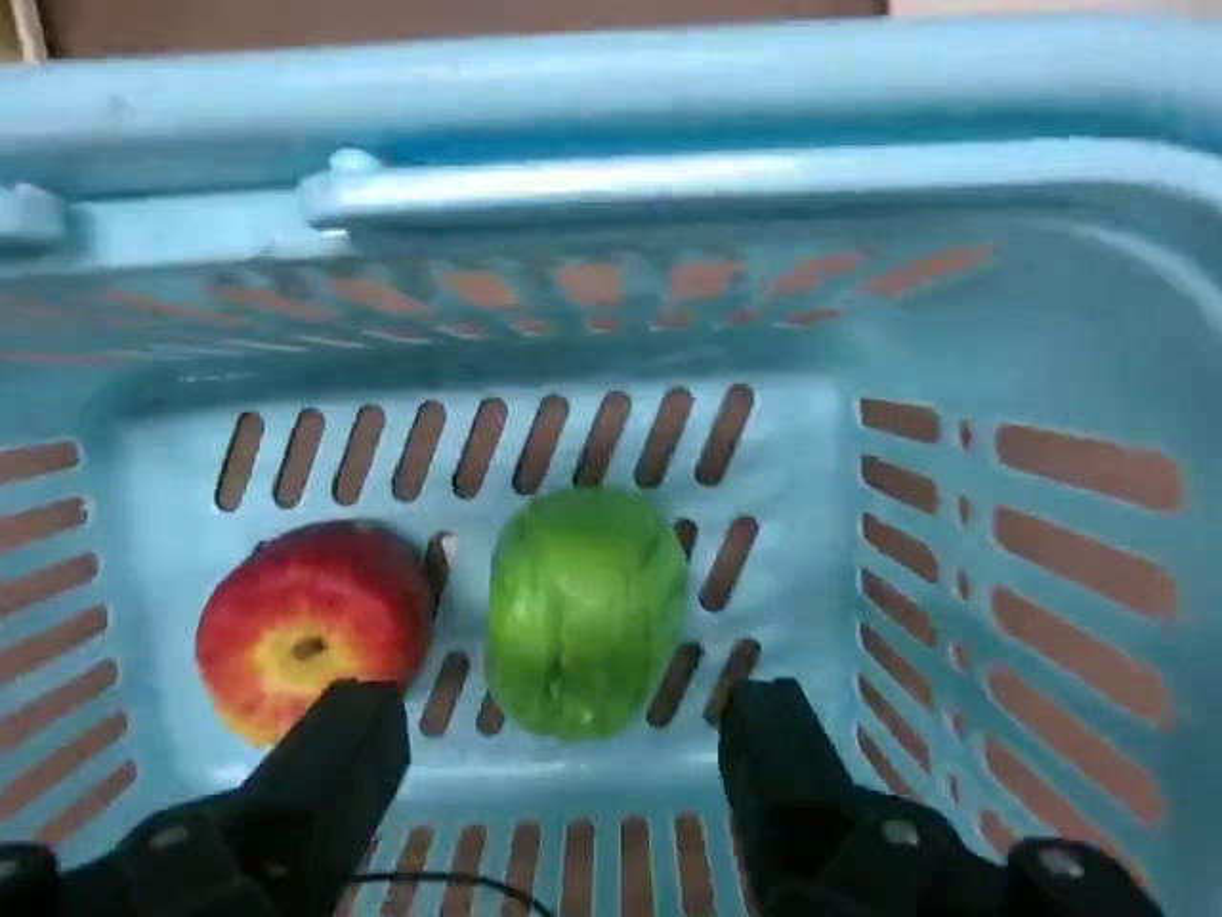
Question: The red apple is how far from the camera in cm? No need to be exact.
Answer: 21

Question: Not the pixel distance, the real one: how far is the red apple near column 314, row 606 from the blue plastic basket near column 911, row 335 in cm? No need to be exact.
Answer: 18

